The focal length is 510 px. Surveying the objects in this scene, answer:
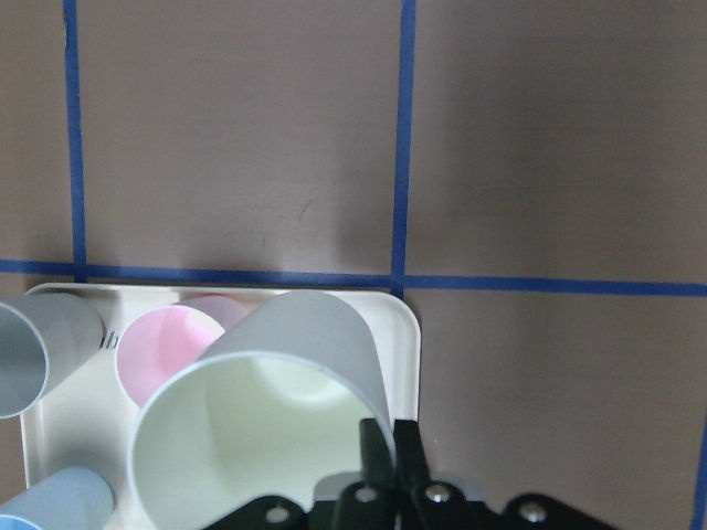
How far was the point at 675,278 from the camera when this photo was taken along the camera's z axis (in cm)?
37.2

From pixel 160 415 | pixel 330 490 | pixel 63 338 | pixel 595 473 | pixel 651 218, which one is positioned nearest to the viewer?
pixel 330 490

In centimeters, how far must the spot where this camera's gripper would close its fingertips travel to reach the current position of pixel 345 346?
3.6

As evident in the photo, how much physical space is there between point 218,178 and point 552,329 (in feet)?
0.894

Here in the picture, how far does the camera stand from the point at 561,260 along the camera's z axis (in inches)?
14.73

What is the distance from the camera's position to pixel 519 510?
0.106m

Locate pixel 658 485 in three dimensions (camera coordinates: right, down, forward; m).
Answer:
(0.234, 0.169, 0.395)

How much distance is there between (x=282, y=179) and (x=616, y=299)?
0.857 feet

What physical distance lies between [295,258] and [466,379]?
6.26 inches

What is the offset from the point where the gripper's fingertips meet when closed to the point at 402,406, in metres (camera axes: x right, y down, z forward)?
(0.023, 0.050, 0.233)

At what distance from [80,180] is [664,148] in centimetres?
42.5

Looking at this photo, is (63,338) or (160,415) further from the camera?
(63,338)

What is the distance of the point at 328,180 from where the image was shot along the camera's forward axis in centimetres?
37.4

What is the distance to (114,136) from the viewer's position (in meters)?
0.378

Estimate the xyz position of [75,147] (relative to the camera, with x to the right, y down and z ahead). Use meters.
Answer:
(-0.208, -0.089, 0.380)

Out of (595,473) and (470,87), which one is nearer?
(470,87)

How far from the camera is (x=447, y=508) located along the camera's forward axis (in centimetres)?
10.9

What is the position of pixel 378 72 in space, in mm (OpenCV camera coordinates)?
(16, -138, 362)

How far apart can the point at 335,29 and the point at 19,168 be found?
10.14 inches

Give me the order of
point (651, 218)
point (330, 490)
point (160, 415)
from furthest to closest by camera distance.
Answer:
1. point (651, 218)
2. point (160, 415)
3. point (330, 490)

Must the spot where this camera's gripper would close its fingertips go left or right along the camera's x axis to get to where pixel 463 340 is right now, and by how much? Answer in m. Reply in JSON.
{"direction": "right", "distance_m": 0.068}

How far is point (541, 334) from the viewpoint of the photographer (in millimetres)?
382

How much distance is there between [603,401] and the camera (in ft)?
1.271

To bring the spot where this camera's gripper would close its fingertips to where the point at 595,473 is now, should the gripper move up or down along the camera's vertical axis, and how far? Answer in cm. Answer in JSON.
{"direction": "down", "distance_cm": 10.2}

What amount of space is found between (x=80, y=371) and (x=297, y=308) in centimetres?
29.6

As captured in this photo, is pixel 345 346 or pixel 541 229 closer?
pixel 345 346

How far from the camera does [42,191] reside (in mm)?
386
